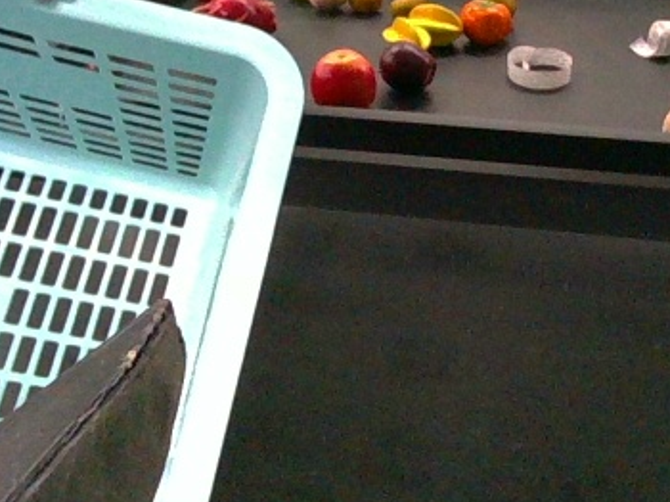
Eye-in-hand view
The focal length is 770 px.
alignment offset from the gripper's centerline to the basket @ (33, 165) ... left 24.5 centimetres, down 17.6 centimetres
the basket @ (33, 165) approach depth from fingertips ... 32.5 centimetres
